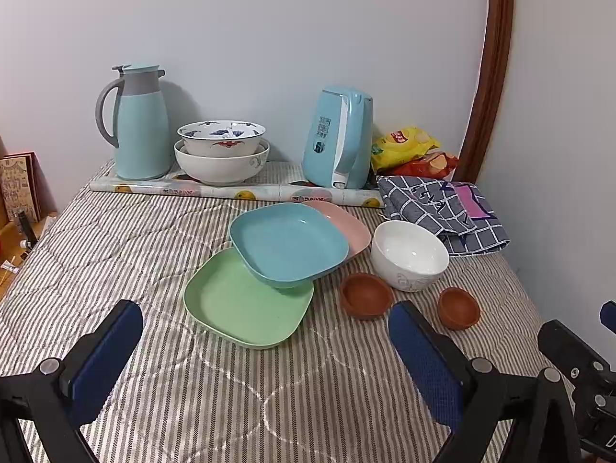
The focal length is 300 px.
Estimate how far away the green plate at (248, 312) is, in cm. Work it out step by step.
Actual size: about 14.3 cm
Edges: (192, 277), (298, 323)
Apparent size = sqrt((298 - 192)^2 + (323 - 277)^2) = 116 px
Depth = focal length * actual size / apparent size = 300 * 14.3 / 116 = 37.0 cm
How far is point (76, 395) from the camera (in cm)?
5.7
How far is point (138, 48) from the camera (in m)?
0.547
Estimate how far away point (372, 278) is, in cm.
37.3
